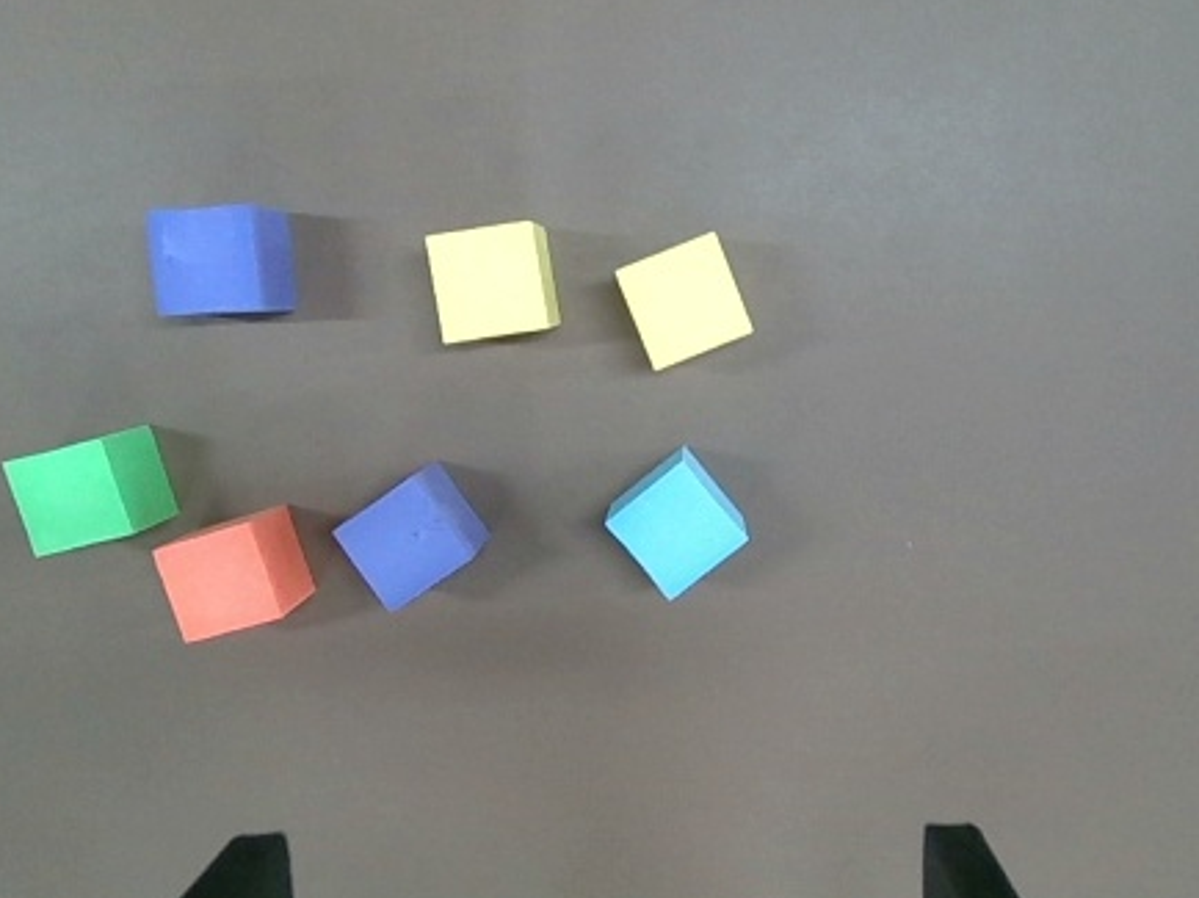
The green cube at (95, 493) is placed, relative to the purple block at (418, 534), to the left in this shot.
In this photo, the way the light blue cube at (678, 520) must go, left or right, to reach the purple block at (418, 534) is left.
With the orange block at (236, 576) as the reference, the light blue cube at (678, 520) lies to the right in the picture.
